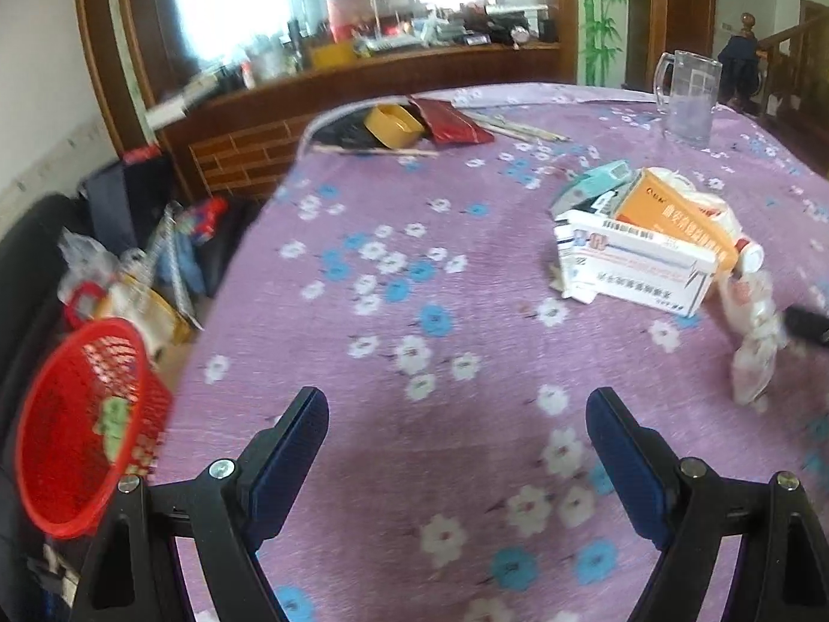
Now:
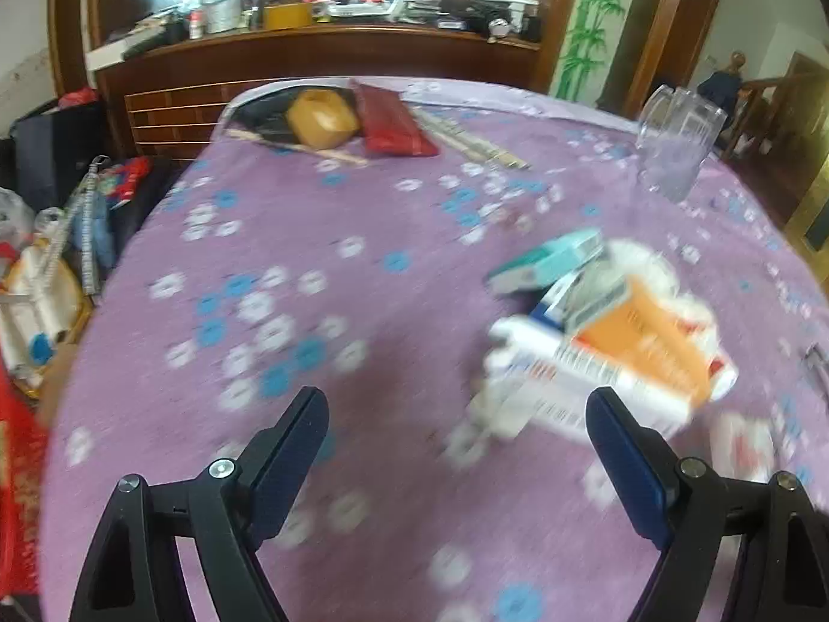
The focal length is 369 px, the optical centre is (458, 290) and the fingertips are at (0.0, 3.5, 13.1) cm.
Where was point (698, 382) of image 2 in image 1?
[725, 247]
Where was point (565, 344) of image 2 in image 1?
[609, 220]
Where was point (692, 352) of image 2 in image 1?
[716, 227]
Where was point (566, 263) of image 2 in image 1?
[604, 181]
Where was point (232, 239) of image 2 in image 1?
[342, 214]
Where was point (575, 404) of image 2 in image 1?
[628, 268]
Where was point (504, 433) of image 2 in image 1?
[580, 298]
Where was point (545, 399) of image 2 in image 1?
[605, 271]
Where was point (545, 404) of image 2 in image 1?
[606, 274]
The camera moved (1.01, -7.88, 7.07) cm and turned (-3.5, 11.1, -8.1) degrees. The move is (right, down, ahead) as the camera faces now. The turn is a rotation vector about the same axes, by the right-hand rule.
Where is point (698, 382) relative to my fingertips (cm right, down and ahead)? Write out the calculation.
Match in image 1: (725, 247)
Lens distortion: too large to triangulate
Depth by eye ≈ 18.5 cm
Right of the camera ≈ 14.6 cm
Down from the camera ≈ 5.6 cm
Offset = (right, down, depth) − fingertips = (14.6, 5.6, 18.5) − (0.0, 3.5, 13.1) = (14.6, 2.1, 5.4) cm
Would the fingertips close on that exact spot? no
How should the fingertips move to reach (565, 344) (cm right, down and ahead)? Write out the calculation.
Match in image 1: (609, 220)
Lens distortion: small
With the camera's turn undone = (609, 220) rotated by (3.5, -11.1, 8.1) degrees = (541, 217)
Parallax in y = 217 − 344 = -127 px
Pixels from centre = 217 − 290 = -73 px
Depth = (focal length × move down − pixels from centre × move ahead) / parallax = (369 × (-7.88) − (-73) × 7.07) / (-127) = (-2907.72 − (-516.11)) / (-127) = -2391.61 / (-127) = 18.8 cm
Right of the camera ≈ 5.7 cm
Down from the camera ≈ 2.9 cm
Offset = (right, down, depth) − fingertips = (5.7, 2.9, 18.8) − (0.0, 3.5, 13.1) = (5.7, -0.6, 5.7) cm
Would the fingertips close on that exact spot? no
